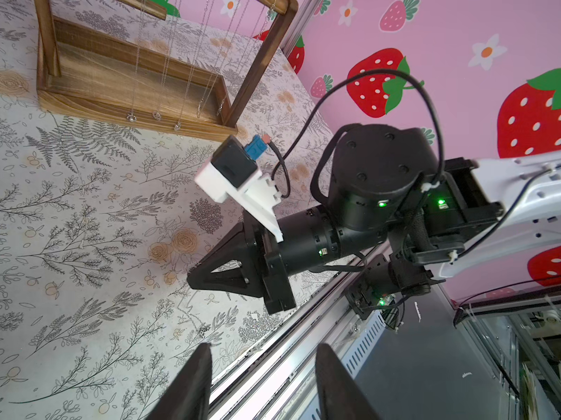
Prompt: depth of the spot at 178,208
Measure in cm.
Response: Its depth is about 36.8cm.

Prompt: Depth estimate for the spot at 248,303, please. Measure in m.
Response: That's 0.366m.

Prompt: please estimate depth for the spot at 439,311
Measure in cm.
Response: It's roughly 65.0cm from the lens.

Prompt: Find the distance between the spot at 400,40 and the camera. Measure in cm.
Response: About 67.1cm from the camera.

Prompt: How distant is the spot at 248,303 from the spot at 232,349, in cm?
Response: roughly 6.5cm

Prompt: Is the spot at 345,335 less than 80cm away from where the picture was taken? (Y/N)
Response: Y.

